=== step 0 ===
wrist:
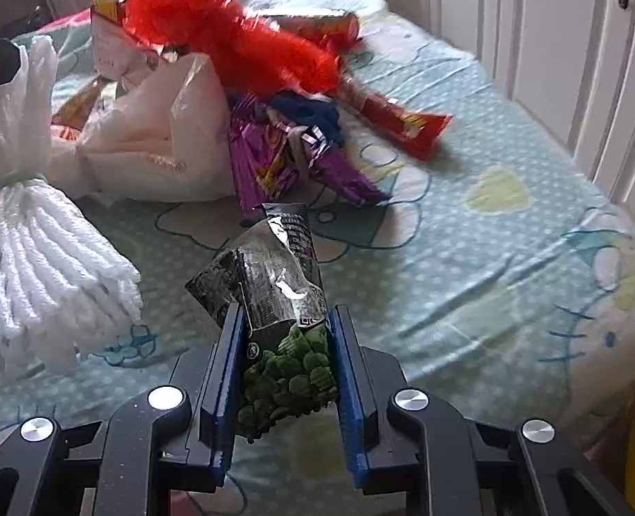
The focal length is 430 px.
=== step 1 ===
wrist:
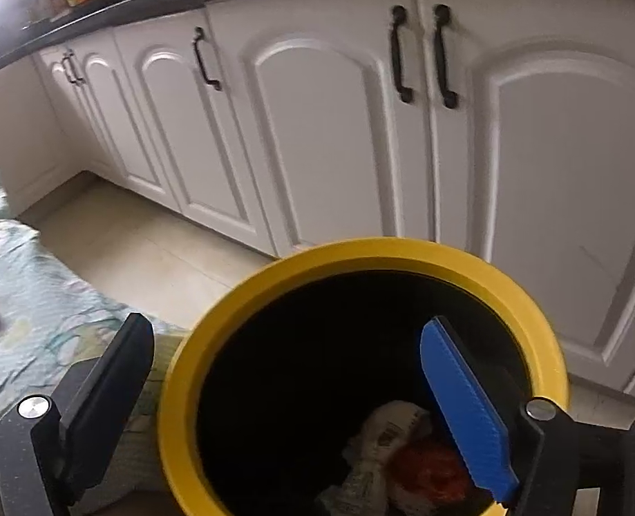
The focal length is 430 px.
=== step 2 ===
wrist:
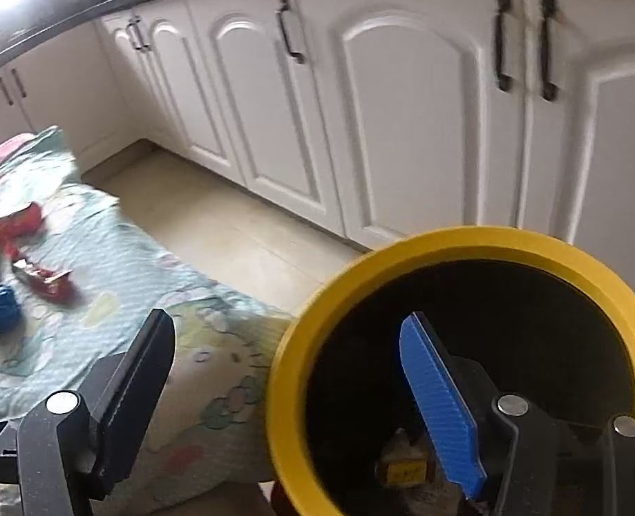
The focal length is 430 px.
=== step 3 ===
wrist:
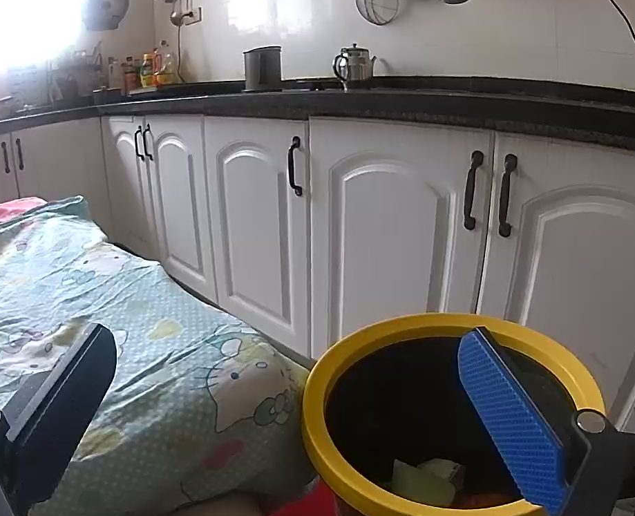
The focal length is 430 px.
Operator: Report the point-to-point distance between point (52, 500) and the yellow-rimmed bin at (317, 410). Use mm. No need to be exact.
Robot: around 215 mm
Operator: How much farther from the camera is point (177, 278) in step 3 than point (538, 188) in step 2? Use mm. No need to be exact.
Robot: 950 mm
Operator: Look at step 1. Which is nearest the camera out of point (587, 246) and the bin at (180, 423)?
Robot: the bin at (180, 423)
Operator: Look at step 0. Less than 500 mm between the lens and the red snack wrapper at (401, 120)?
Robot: yes
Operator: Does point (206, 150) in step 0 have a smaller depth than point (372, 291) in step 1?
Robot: yes
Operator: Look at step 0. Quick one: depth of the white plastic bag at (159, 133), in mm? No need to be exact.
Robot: around 176 mm
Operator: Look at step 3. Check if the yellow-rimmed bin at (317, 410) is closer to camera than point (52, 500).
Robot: no
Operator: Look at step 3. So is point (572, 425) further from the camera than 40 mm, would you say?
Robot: yes
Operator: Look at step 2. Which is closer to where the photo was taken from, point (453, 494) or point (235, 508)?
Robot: point (235, 508)
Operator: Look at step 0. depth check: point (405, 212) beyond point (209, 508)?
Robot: yes
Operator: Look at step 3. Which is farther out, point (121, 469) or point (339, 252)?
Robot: point (339, 252)
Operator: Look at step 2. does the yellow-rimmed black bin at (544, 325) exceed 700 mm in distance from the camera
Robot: no
